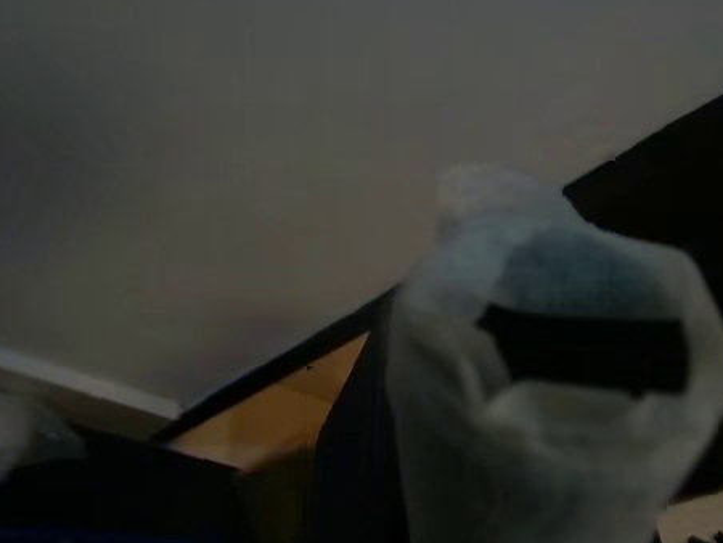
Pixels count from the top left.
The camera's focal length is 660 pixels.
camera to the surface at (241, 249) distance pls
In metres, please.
0.480
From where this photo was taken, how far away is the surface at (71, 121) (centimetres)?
38.7
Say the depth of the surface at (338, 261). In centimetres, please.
49.2
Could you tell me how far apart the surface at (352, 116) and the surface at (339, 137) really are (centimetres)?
1.8
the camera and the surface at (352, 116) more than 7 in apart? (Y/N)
Y
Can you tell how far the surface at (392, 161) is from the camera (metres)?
0.415
